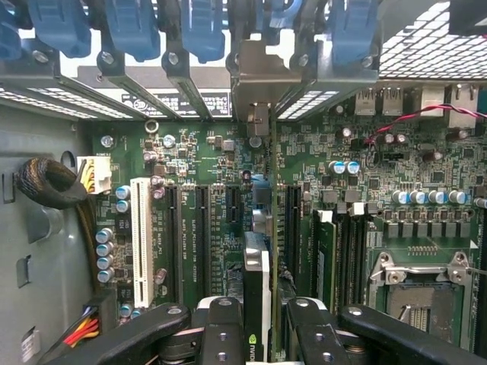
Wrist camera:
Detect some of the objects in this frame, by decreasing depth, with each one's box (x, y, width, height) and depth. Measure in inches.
green computer motherboard: [93, 113, 394, 237], 8.2 in
silver blue capacitor: [130, 308, 14, 11], 8.1 in
silver blue capacitor: [119, 303, 14, 15], 8.1 in
silver blue capacitor: [428, 190, 19, 15], 8.0 in
silver blue capacitor: [97, 268, 18, 16], 7.9 in
silver blue capacitor: [97, 255, 16, 15], 7.9 in
silver blue capacitor: [96, 242, 18, 15], 7.9 in
silver blue capacitor: [95, 228, 18, 15], 7.9 in
silver blue capacitor: [329, 161, 16, 14], 7.9 in
silver blue capacitor: [116, 200, 14, 13], 7.9 in
silver blue capacitor: [345, 161, 15, 14], 7.9 in
silver blue capacitor: [115, 186, 15, 14], 7.8 in
white PCI slot: [130, 178, 24, 130], 7.7 in
black braided cable: [16, 157, 72, 53], 5.7 in
blue plastic clip: [269, 0, 33, 29], 3.3 in
blue plastic clip: [329, 0, 48, 66], 3.2 in
blue plastic clip: [28, 0, 63, 58], 3.1 in
blue plastic clip: [181, 0, 44, 64], 3.1 in
blue plastic clip: [105, 0, 56, 62], 3.1 in

